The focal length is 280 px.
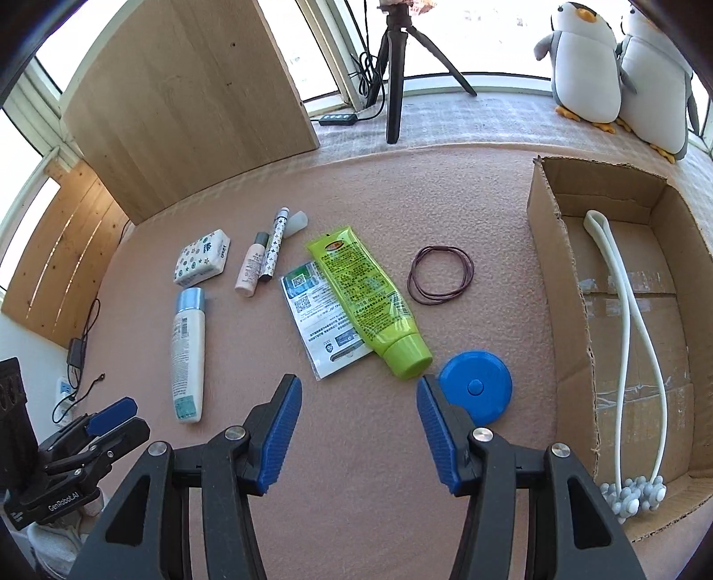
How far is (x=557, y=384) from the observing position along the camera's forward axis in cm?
14.4

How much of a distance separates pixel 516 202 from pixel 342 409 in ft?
0.774

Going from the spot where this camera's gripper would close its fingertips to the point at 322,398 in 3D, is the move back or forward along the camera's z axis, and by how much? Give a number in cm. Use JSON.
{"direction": "forward", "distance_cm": 7.0}

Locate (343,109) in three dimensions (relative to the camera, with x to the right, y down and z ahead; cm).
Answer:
(-2.4, -34.5, 38.4)

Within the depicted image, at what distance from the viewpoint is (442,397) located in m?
0.097

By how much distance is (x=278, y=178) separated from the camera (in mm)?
345

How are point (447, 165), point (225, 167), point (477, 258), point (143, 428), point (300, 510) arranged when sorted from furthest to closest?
point (225, 167)
point (447, 165)
point (477, 258)
point (300, 510)
point (143, 428)

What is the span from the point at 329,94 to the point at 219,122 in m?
0.207

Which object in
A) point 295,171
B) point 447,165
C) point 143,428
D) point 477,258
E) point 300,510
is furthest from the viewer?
point 295,171

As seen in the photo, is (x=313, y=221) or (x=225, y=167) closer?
(x=313, y=221)

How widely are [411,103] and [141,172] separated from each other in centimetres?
53.9

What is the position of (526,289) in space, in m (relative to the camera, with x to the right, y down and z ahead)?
(0.129, -0.016, 0.182)

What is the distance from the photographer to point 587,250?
0.553 feet

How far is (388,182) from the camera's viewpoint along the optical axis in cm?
27.1

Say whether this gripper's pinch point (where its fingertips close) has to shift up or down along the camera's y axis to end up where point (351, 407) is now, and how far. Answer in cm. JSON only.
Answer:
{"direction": "down", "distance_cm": 3.3}

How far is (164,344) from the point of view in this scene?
287mm

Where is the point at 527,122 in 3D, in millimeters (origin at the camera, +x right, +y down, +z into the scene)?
(234, -259, 259)

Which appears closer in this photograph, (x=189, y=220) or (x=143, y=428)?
(x=143, y=428)

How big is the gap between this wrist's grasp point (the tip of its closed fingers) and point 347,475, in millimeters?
90

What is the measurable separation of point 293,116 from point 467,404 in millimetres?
392

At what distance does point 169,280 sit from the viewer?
33.9 centimetres

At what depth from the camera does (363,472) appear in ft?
0.550

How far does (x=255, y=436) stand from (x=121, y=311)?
0.507m

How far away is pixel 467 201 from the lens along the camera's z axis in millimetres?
231

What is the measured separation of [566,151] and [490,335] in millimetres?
266

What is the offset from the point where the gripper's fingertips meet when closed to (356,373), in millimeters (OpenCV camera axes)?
(-2, 10, 70)

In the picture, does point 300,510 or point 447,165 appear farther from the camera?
point 447,165
